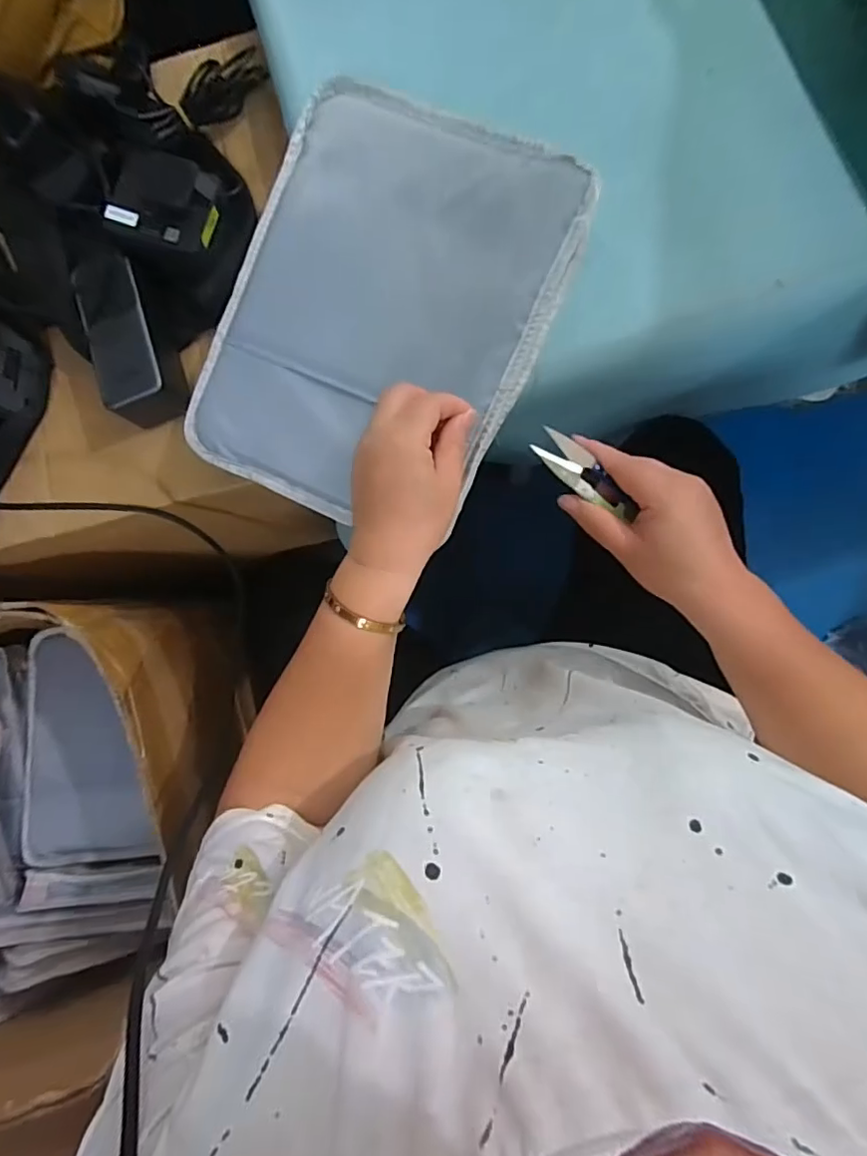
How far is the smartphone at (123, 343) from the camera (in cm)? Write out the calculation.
Edge pixels: (95, 255), (137, 403)
True size across the line of sight ≈ 12.6 cm
Size in pixels = √((137 − 95)² + (403 − 255)²) = 154 px
Focal length ≈ 570 px
Distance = focal length × true size / size in pixels = 570 × 12.6 / 154 = 46.6 cm
